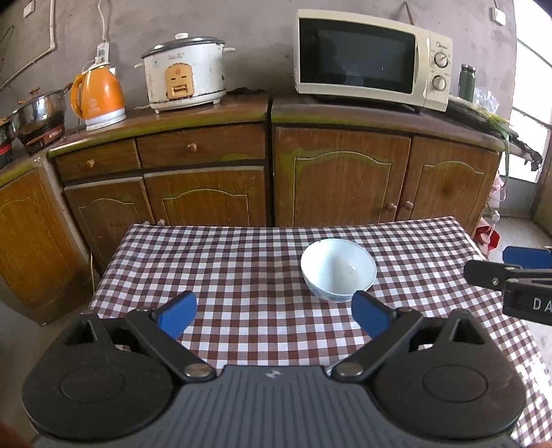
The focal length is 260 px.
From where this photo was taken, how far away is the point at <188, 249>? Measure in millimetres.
547 mm

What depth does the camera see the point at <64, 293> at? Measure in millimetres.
813 mm

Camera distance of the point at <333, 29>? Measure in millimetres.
489 mm

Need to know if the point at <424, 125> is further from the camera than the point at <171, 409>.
yes

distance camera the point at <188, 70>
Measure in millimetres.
595 mm

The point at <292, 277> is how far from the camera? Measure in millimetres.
480 mm

